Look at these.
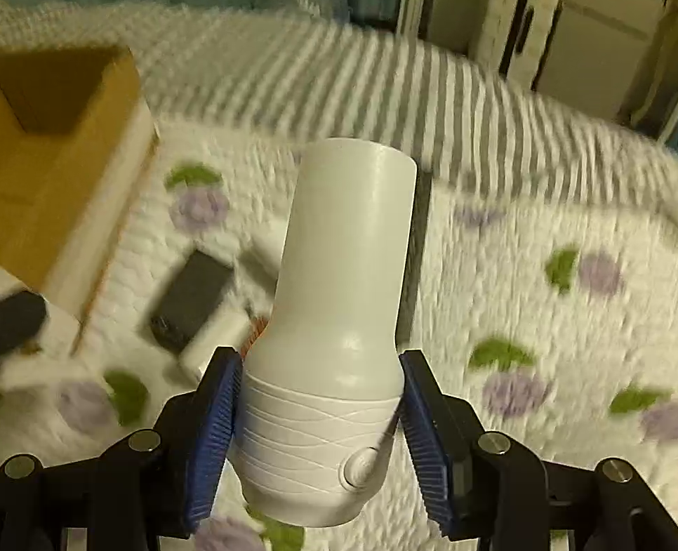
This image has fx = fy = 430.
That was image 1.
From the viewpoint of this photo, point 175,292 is 28.4 cm away.
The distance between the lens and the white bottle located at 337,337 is 9.7 cm.
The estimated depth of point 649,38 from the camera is 121.6 cm.
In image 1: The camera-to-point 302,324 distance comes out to 9.9 cm.
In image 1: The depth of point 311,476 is 9.0 cm.
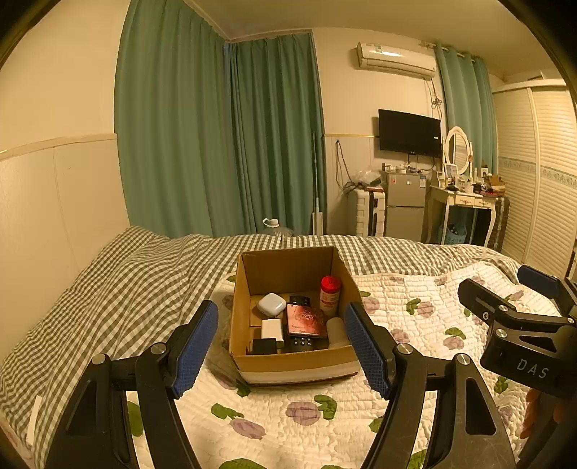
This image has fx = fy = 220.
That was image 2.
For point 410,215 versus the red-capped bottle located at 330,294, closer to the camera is the red-capped bottle located at 330,294.
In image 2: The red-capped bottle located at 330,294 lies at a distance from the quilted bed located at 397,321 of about 16.5 cm.
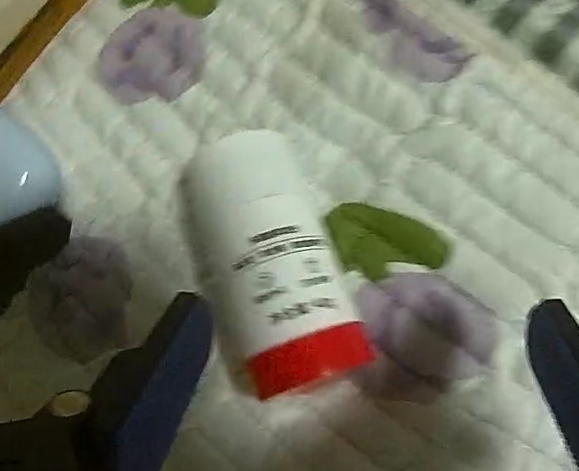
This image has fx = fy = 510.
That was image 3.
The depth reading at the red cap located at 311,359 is 13.2 cm.
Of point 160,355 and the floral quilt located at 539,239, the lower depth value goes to point 160,355.
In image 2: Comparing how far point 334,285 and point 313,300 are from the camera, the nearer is point 334,285.
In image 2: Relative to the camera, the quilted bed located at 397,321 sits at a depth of 39.1 cm.
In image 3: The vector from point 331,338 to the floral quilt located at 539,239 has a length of 7.3 cm.
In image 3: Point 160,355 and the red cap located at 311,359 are 5.1 cm apart.
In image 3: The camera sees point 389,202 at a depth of 16.4 cm.
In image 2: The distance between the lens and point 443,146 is 169.9 cm.
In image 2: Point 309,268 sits 45.9 cm from the camera.
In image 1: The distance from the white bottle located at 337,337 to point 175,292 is 21.8 cm.
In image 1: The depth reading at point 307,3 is 136.8 cm.
